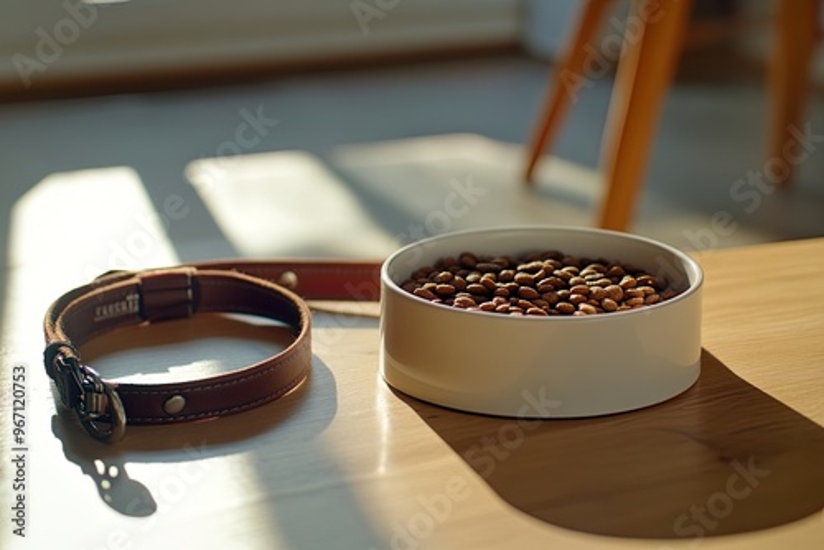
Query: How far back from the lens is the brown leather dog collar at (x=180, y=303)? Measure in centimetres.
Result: I'd estimate 111.7 cm.
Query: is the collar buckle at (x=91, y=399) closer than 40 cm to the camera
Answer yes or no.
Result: No.
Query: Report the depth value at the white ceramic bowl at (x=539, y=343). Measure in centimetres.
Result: Depth: 95.6 cm.
